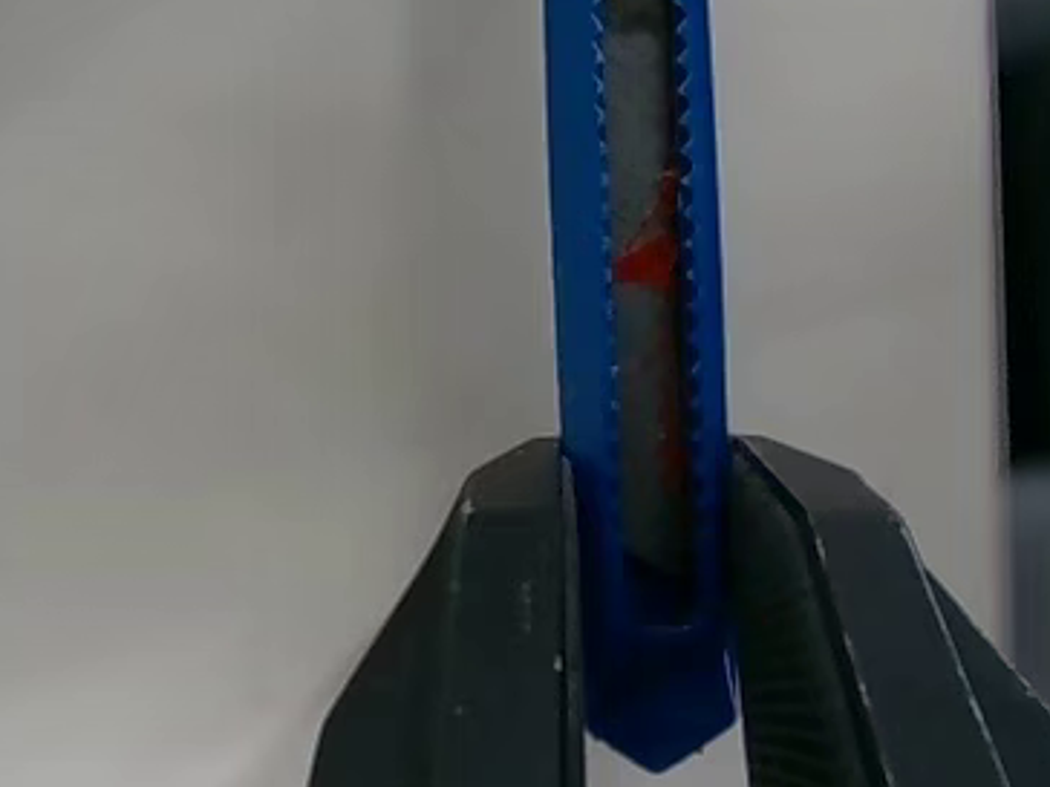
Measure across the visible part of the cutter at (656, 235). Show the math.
Real size ≈ 1.3 cm
Opposite edges: (551, 239), (716, 233)
Apparent size = √((716 - 551)² + (239 - 233)²) = 165 px
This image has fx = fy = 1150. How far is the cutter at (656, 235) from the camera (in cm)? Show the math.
Depth = focal length · real size / apparent size = 1150 · 1.3 / 165 = 9.1 cm
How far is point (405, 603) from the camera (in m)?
0.072
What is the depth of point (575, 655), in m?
0.067
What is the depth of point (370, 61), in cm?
10.6
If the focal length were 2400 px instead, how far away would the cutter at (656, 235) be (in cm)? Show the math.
Depth = focal length · real size / apparent size = 2400 · 1.3 / 165 = 18.9 cm
